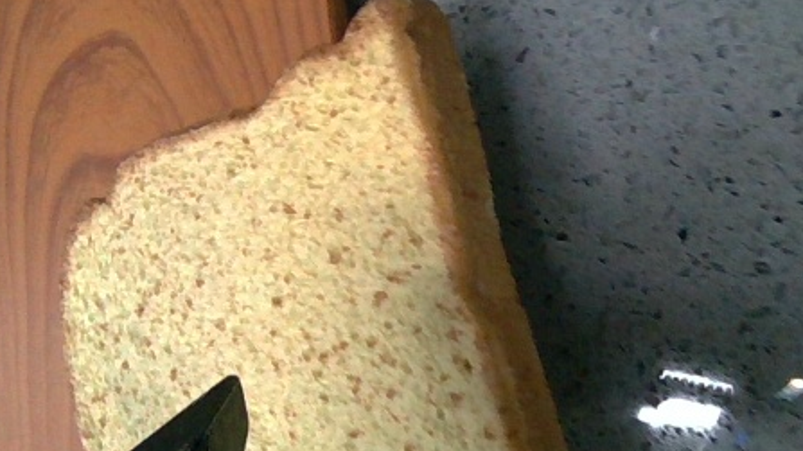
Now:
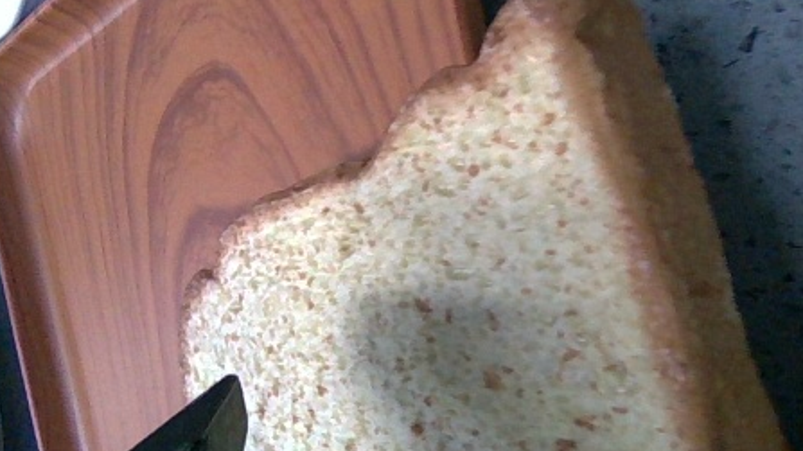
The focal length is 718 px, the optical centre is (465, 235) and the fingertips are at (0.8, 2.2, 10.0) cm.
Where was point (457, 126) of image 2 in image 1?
[324, 83]
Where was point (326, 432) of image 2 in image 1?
[200, 316]
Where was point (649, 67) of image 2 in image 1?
[452, 57]
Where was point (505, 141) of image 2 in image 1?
[356, 94]
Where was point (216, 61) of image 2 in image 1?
[115, 31]
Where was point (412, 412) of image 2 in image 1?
[273, 289]
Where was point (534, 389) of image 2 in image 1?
[362, 259]
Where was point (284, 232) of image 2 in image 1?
[180, 161]
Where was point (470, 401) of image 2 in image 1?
[318, 275]
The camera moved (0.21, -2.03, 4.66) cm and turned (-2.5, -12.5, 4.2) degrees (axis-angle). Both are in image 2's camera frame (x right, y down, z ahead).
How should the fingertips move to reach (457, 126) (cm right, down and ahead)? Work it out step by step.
In image 1: (324, 83)
Lens distortion: small
With the camera's turn undone = (324, 83) rotated by (2.5, 12.5, -4.2) degrees = (470, 58)
Parallax in y = 58 - 126 = -68 px
Pixels from centre = 58 - 235 = -177 px
Depth = (focal length * move down - pixels from centre * move ahead) / parallax = (718 * (-2.03) - (-177) * 4.66) / (-68) = (-1457.54 - (-824.82)) / (-68) = -632.72 / (-68) = 9.3 cm
Right of the camera = (x - centre x) * depth / focal length = (457 - 465) * 9.3 / 718 = -0.1 cm
Down from the camera = (y - centre y) * depth / focal length = (126 - 235) * 9.3 / 718 = -1.4 cm
From the fingertips = (right, down, depth) - fingertips = (-0.1, -1.4, 9.3) - (0.8, 2.2, 10.0) = (-0.9, -3.6, -0.7) cm
Would the fingertips close on that exact spot? no
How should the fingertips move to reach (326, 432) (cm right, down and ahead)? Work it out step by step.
In image 1: (200, 316)
Lens distortion: small
With the camera's turn undone = (200, 316) rotated by (2.5, 12.5, -4.2) degrees = (373, 293)
Parallax in y = 293 - 432 = -139 px
Pixels from centre = 293 - 235 = 58 px
Depth = (focal length * move down - pixels from centre * move ahead) / parallax = (718 * (-2.03) - 58 * 4.66) / (-139) = (-1457.54 - 270.28) / (-139) = -1727.82 / (-139) = 12.4 cm
Right of the camera = (x - centre x) * depth / focal length = (326 - 465) * 12.4 / 718 = -2.4 cm
Down from the camera = (y - centre y) * depth / focal length = (432 - 235) * 12.4 / 718 = 3.4 cm
From the fingertips = (right, down, depth) - fingertips = (-2.4, 3.4, 12.4) - (0.8, 2.2, 10.0) = (-3.2, 1.2, 2.4) cm
Would the fingertips close on that exact spot? no
